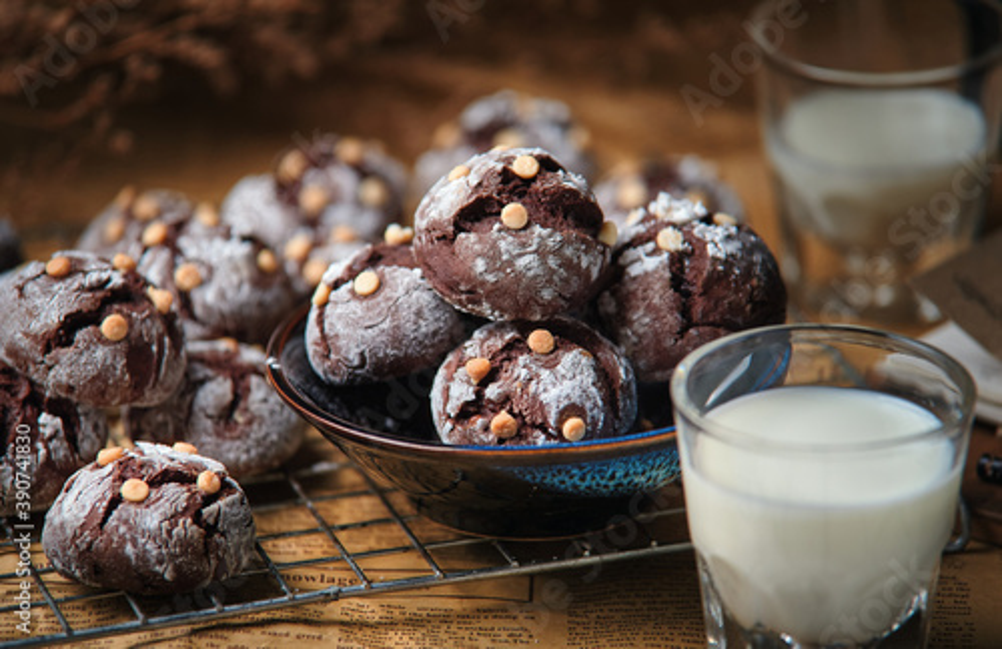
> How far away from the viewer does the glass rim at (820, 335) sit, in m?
0.419m.
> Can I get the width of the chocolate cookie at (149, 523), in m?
0.051m.
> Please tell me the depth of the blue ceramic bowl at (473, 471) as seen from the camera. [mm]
423mm.
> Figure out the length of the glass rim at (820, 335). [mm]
66mm.
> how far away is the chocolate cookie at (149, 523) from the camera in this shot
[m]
0.432m.
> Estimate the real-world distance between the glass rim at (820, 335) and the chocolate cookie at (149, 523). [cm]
16.7cm.
